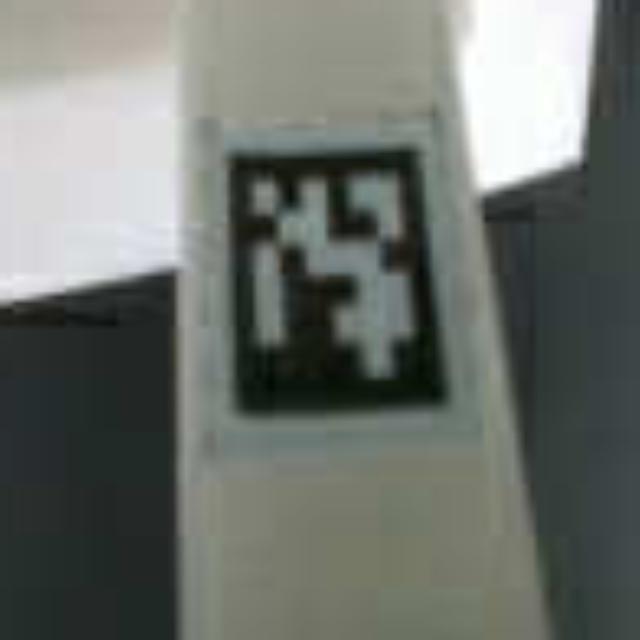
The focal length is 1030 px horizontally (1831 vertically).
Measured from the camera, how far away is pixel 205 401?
9.3 cm

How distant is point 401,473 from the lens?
90 millimetres

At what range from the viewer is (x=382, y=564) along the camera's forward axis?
86 millimetres

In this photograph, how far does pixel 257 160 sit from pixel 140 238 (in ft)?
0.267

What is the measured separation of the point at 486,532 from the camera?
8.7 centimetres

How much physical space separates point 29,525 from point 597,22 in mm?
152

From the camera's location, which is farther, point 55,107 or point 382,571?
point 55,107

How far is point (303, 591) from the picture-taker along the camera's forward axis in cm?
8.5

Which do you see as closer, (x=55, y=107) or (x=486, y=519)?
(x=486, y=519)

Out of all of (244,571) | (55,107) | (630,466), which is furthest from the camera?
(630,466)

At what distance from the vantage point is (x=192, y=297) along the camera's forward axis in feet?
0.322

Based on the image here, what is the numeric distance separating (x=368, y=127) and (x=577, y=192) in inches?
5.05

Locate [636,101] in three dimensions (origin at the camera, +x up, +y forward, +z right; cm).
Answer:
(2.5, 21.6, 6.5)

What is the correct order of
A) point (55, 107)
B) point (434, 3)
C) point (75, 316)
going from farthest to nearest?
point (75, 316), point (55, 107), point (434, 3)

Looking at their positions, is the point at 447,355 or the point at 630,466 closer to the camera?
the point at 447,355

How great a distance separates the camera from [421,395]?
9.3cm

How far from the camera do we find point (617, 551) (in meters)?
0.281

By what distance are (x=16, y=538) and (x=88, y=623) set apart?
2.7cm

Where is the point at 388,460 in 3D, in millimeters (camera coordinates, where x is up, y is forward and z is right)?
(-7, 90, 6)

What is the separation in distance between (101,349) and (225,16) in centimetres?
12.9

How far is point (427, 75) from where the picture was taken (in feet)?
0.363

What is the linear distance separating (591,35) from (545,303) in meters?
0.071

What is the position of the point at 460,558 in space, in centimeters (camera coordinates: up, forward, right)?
(-1.1, 8.6, 1.2)
